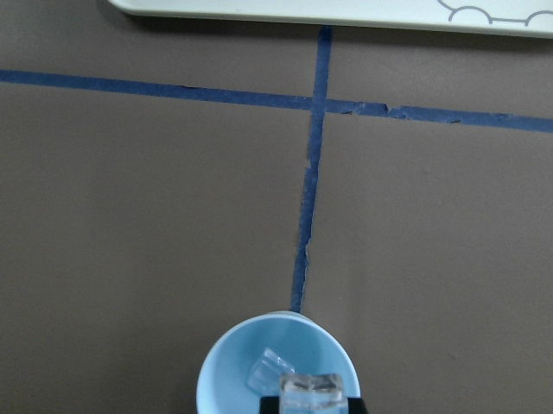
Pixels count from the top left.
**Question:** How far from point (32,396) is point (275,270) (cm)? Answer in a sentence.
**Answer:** The distance of point (275,270) from point (32,396) is about 19.0 cm.

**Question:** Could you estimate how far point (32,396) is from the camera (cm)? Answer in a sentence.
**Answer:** From the lens, point (32,396) is about 27.6 cm away.

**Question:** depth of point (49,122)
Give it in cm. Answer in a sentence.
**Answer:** The distance between the camera and point (49,122) comes out to 29.8 cm.

